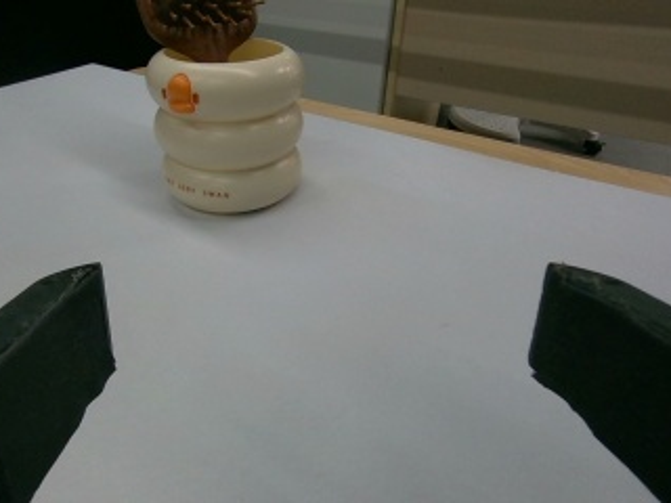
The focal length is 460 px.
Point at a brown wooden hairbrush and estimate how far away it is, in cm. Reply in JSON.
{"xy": [200, 26], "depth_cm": 28.7}
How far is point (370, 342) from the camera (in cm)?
22.1
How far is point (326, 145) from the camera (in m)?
0.415
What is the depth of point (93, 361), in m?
0.083
